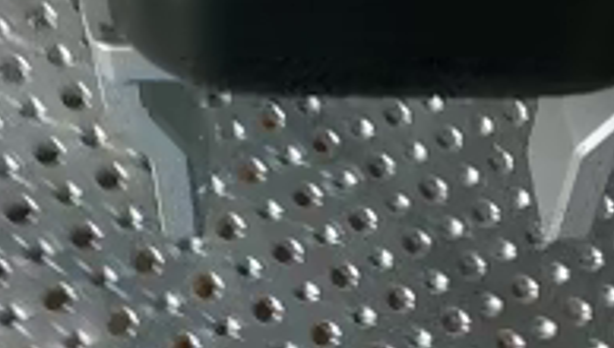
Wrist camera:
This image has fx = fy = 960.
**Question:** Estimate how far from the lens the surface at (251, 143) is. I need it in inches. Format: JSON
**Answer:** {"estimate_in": 12.4}

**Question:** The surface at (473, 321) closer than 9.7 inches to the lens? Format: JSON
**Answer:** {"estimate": false}

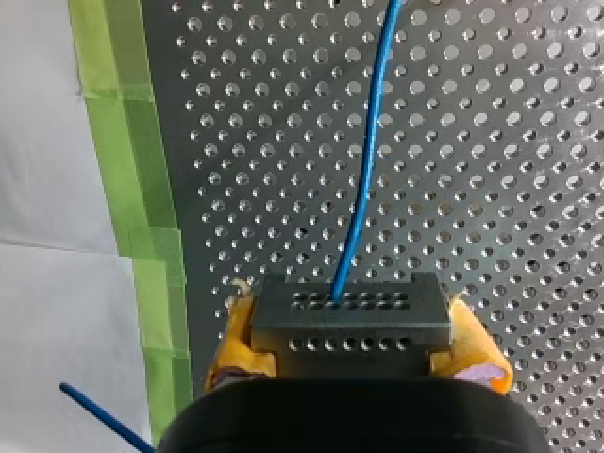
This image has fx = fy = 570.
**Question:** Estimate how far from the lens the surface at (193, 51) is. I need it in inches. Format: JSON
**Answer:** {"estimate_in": 14.8}

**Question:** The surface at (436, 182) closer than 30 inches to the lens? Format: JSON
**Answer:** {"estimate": true}

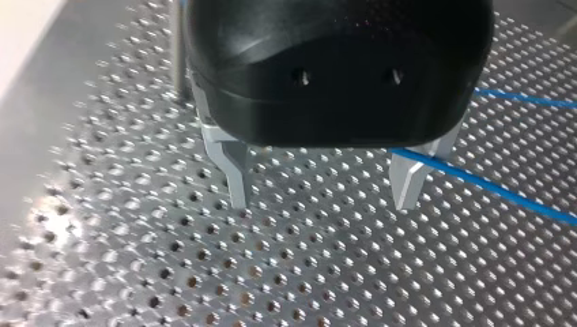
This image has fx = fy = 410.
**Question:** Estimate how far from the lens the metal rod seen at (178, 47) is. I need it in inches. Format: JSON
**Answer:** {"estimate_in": 11.0}

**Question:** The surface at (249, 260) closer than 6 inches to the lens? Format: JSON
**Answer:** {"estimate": false}

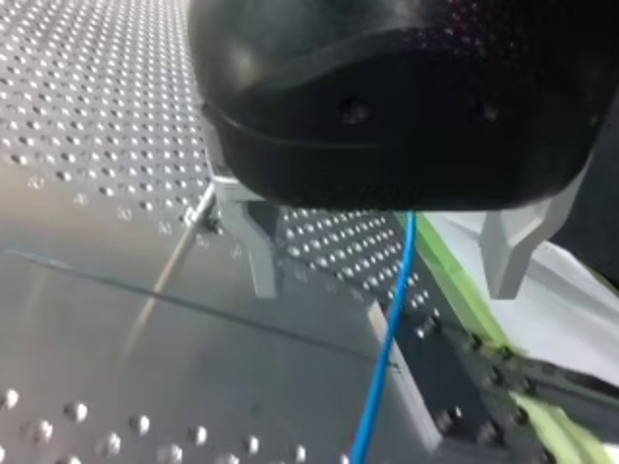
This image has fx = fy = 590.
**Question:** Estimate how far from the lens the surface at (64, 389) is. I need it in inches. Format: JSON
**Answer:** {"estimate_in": 7.4}

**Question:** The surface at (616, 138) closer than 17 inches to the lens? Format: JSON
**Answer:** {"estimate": false}

